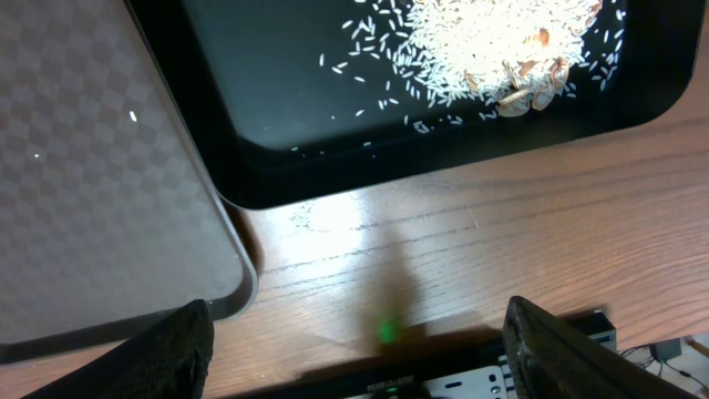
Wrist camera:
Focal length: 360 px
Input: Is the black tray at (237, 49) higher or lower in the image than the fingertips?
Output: Higher
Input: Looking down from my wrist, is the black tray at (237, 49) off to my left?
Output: Yes
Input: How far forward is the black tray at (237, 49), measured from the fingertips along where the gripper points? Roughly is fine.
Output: About 0.16 meters
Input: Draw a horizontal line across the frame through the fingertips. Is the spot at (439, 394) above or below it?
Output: Below
